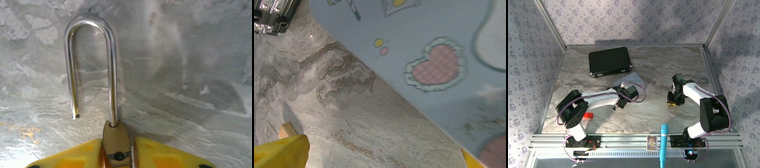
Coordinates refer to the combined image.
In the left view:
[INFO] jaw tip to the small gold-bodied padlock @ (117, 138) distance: 12 millimetres
